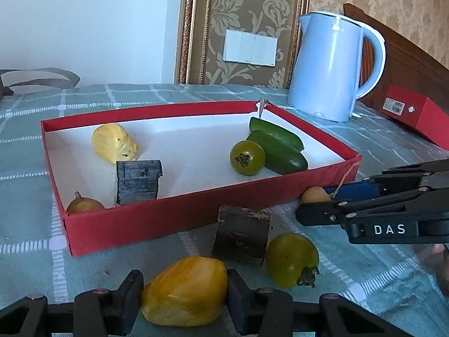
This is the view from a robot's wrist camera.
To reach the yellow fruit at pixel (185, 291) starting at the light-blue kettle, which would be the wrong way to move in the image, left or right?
right
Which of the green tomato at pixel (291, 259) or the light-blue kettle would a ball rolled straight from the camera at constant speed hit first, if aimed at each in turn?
the green tomato
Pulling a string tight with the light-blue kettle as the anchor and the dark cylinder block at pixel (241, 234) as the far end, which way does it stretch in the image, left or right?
left
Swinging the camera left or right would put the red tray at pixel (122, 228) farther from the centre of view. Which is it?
right
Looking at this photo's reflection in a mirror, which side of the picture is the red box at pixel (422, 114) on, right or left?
left
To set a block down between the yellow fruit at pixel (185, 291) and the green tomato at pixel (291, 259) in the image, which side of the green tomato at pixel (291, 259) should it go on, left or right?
left
